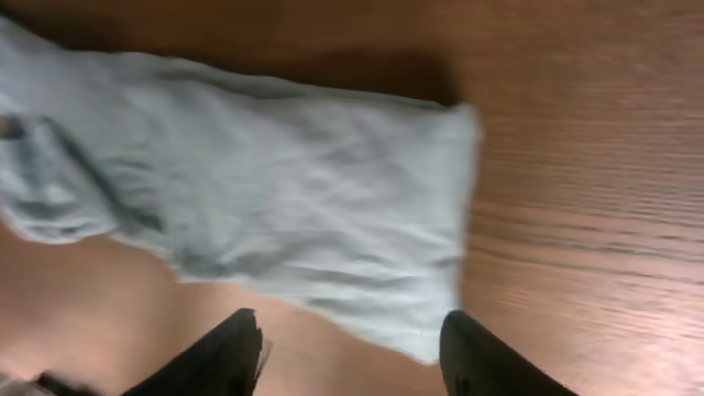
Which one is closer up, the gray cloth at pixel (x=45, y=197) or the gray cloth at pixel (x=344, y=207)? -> the gray cloth at pixel (x=344, y=207)
